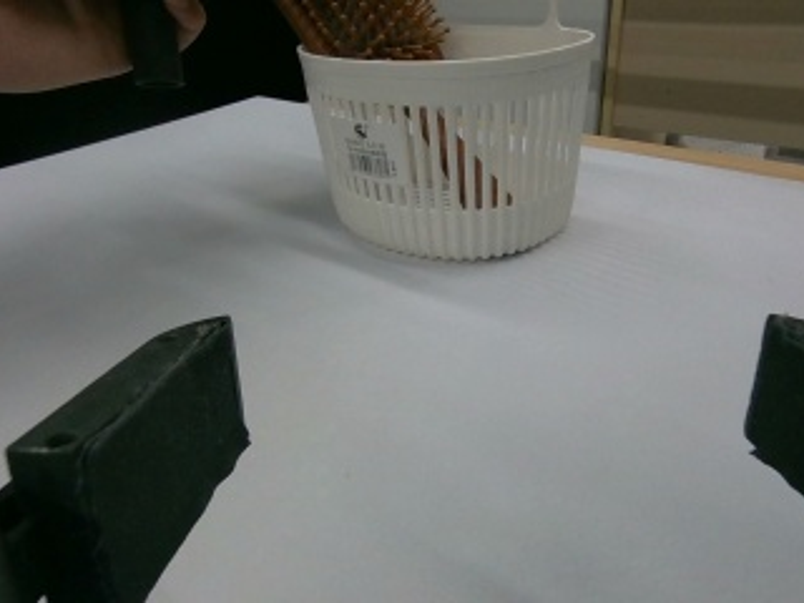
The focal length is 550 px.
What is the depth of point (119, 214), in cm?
37.6
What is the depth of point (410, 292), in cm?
27.2
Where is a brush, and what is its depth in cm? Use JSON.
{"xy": [370, 28], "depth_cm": 29.8}
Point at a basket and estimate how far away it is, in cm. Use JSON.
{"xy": [456, 152], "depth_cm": 25.8}
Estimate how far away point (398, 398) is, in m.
0.209
